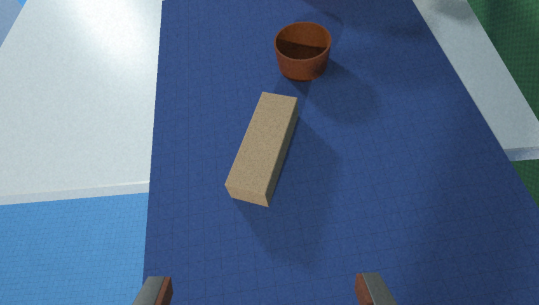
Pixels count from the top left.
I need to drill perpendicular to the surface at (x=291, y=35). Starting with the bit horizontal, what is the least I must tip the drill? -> 5 deg
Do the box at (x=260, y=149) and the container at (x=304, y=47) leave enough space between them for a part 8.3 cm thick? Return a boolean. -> false
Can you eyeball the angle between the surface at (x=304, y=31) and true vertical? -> 5 deg
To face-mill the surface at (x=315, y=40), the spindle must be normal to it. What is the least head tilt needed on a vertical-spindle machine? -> 85 deg
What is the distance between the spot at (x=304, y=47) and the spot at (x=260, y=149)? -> 18.8 cm
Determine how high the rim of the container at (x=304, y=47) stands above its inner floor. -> 3.6 cm
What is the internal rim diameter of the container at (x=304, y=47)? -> 6.5 cm
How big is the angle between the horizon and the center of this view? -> 59 deg
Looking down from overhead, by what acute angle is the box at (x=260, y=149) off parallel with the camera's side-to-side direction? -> 73 deg
